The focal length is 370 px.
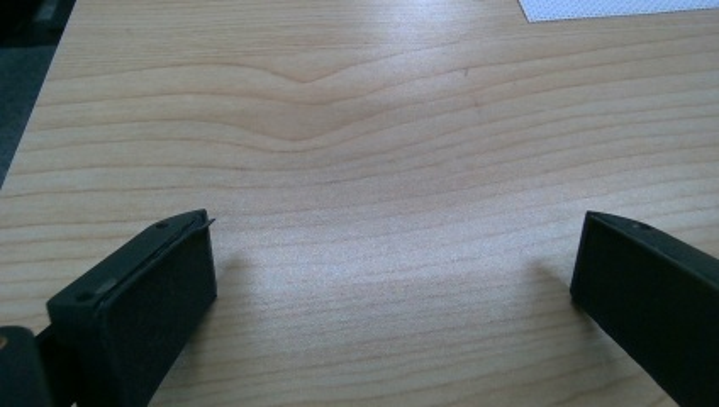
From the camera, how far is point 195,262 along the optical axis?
7.7 centimetres

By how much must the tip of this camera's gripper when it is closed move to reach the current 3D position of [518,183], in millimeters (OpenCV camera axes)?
(39, -13, 2)

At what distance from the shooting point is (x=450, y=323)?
0.096 m

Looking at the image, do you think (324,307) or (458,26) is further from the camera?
(458,26)

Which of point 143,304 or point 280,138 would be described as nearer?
point 143,304

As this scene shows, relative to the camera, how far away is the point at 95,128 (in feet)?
0.408

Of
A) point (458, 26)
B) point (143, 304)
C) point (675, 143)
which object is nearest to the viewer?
point (143, 304)

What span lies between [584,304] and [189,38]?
0.529 ft

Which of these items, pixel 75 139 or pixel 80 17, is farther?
pixel 80 17

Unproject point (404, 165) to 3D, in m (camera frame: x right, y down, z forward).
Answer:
(0.015, -0.012, 0.118)

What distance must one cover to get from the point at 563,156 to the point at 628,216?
0.026 metres

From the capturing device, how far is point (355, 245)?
0.347ft

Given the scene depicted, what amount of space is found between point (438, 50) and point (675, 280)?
109 mm

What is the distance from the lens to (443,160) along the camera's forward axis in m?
0.118

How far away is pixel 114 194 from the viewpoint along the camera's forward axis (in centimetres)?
11.3

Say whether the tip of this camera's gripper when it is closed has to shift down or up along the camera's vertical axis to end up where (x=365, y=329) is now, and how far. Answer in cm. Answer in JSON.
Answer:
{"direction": "down", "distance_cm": 2.6}

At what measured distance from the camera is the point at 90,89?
0.132 meters

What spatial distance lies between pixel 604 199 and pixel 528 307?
4.4 cm

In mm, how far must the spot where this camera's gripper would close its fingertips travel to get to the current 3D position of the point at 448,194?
20

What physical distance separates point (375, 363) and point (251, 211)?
5.6 centimetres

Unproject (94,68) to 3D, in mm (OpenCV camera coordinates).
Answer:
(-99, -50, 137)

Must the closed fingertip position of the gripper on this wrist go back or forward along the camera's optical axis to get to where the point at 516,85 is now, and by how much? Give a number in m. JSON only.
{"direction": "forward", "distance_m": 0.020}

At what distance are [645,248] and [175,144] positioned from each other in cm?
12.9

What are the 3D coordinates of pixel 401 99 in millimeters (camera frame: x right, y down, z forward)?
(15, -37, 130)

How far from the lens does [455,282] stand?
0.331 feet

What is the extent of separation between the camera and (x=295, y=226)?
10.8 centimetres

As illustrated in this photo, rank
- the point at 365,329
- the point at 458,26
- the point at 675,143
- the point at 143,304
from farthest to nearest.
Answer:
the point at 458,26 > the point at 675,143 > the point at 365,329 > the point at 143,304
